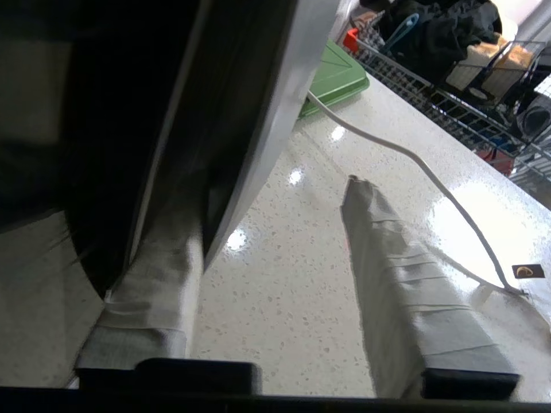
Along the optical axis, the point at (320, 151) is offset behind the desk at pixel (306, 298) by 12.8 cm.
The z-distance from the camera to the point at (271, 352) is 26.5 cm.
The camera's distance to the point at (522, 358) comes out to 38.2 cm.
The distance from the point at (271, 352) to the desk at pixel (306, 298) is 5.8 cm.
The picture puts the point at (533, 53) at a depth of 107.9 cm.
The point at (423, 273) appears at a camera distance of 8.9 cm.
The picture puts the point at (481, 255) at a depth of 45.4 cm.
